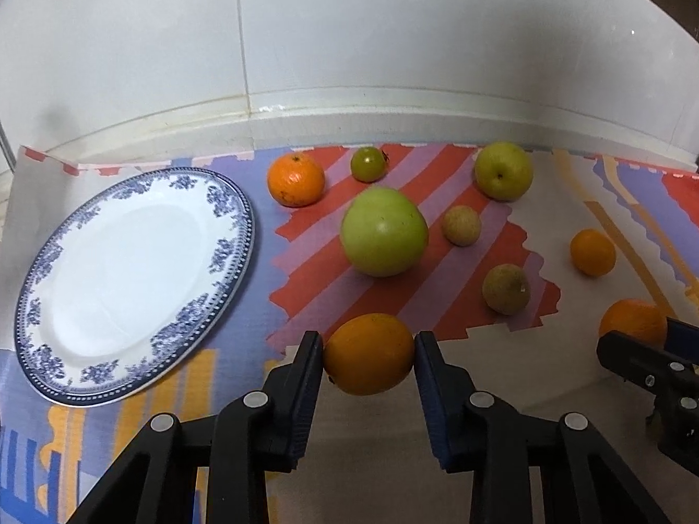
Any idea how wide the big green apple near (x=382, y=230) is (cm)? 4.5 cm
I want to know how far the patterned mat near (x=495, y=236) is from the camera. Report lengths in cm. 22.1 cm
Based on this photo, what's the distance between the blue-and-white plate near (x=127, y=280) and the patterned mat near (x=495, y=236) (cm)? 26.5 cm
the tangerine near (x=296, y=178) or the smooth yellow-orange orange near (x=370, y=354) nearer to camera the smooth yellow-orange orange
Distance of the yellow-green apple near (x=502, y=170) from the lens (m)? 0.223 m
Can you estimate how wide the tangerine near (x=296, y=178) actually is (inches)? 1.7 in
